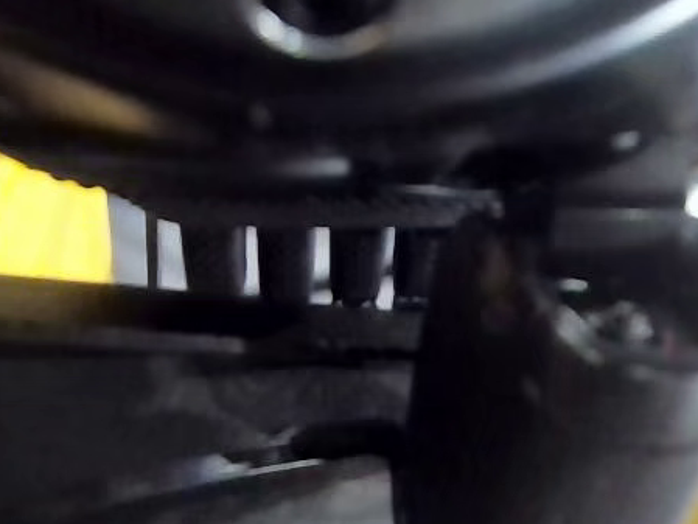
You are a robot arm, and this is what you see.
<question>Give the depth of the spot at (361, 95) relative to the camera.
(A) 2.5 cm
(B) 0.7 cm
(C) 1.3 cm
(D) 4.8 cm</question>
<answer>(D)</answer>
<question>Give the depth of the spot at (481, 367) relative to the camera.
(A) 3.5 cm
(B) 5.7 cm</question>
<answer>(B)</answer>
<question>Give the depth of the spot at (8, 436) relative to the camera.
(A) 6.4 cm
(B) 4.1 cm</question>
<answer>(A)</answer>
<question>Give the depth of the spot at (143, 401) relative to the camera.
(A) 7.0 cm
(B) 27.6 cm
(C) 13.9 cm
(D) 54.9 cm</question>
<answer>(A)</answer>
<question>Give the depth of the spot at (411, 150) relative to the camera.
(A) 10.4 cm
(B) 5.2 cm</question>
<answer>(B)</answer>
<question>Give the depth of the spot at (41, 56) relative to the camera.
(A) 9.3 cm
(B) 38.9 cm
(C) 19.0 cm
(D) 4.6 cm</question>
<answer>(D)</answer>
